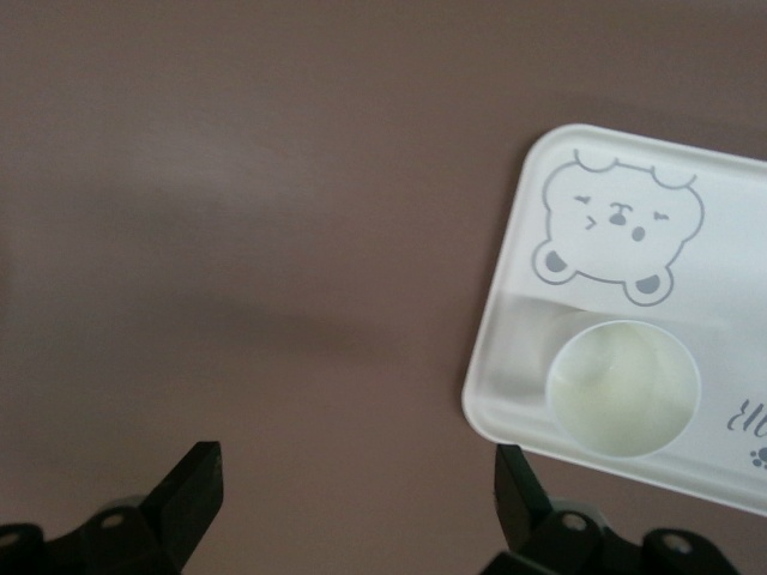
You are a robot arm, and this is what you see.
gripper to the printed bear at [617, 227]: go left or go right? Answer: Right.
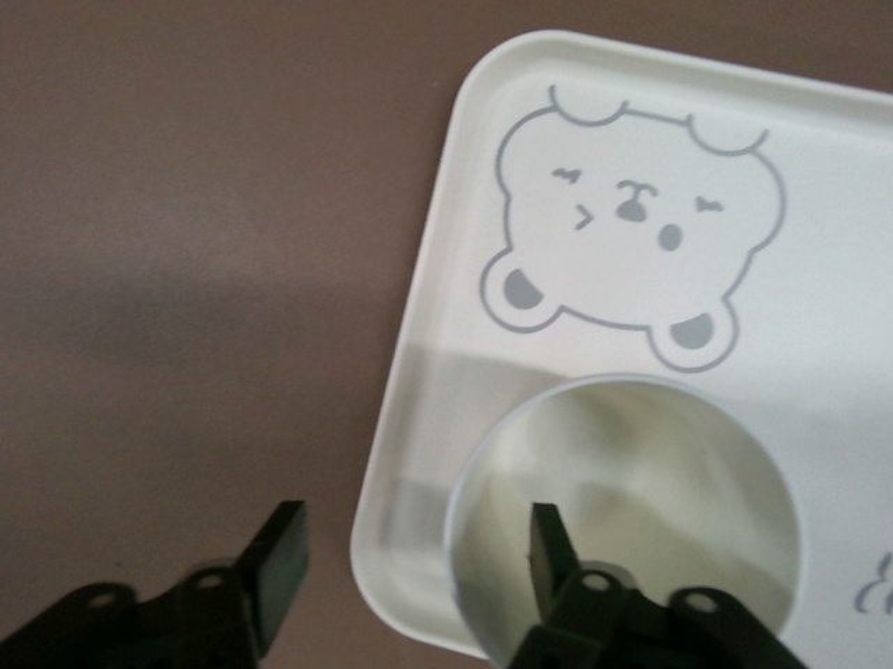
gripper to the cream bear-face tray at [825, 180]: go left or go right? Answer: Right.
